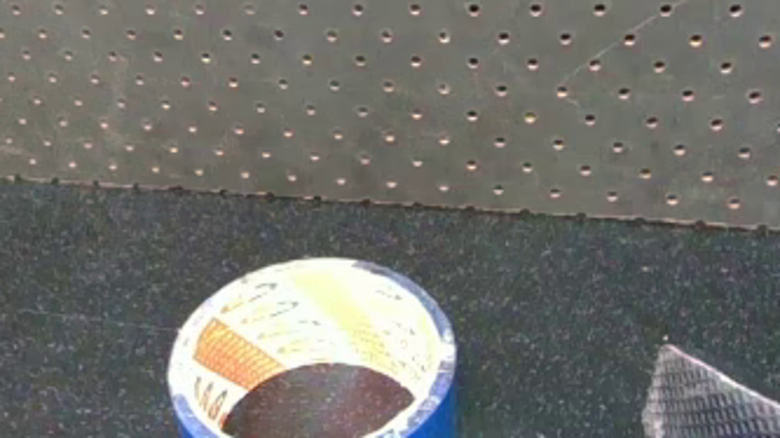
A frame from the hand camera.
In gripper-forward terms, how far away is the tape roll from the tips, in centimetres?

13.3 cm

